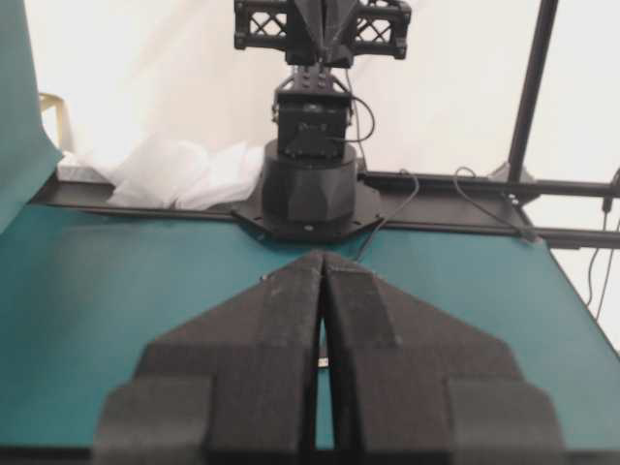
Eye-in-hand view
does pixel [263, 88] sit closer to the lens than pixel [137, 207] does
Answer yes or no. No
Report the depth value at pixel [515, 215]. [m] 0.83 m
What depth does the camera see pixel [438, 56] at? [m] 1.24 m
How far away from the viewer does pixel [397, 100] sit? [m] 1.28 m
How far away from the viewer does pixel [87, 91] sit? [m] 1.26 m
